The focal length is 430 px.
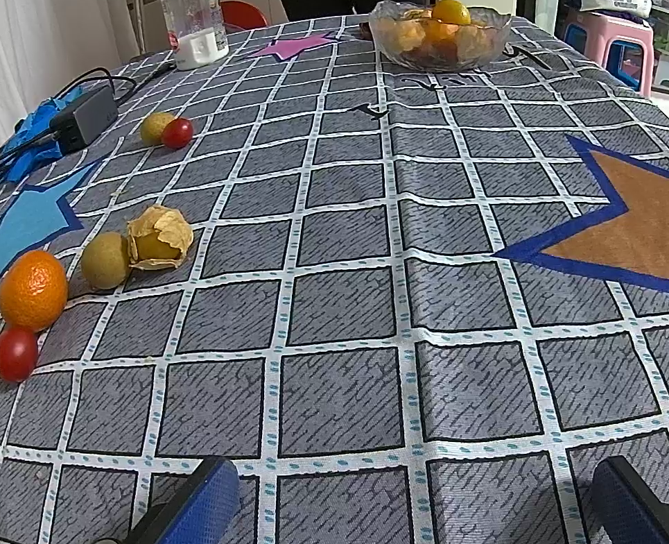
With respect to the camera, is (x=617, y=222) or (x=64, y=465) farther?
(x=617, y=222)

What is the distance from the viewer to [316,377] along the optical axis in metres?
0.13

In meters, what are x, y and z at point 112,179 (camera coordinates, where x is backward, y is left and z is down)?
(-0.264, 0.153, -0.066)

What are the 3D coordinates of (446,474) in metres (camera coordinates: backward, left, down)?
(-0.102, -0.028, 0.053)

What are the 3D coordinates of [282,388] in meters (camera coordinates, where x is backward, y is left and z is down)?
(-0.129, 0.017, 0.035)

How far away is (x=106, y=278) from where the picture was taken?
0.561 feet

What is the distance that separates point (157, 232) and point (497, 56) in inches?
11.85

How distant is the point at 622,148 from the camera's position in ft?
0.67

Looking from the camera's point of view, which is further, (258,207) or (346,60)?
(346,60)

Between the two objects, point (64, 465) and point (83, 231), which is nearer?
point (64, 465)

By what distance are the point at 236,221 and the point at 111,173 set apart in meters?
0.15

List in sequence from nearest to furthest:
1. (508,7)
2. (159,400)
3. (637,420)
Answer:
1. (637,420)
2. (159,400)
3. (508,7)

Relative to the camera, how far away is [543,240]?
16.2cm

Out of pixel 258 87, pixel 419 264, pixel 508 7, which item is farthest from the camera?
pixel 508 7

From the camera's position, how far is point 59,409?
0.448 feet

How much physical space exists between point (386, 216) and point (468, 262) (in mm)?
43

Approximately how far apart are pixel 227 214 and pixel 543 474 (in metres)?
0.17

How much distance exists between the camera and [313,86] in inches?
12.60

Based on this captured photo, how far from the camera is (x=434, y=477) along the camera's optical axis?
0.10 metres

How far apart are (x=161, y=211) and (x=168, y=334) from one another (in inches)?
2.14

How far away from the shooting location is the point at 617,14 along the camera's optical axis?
118.8cm

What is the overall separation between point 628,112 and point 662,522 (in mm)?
276

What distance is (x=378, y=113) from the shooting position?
0.26m
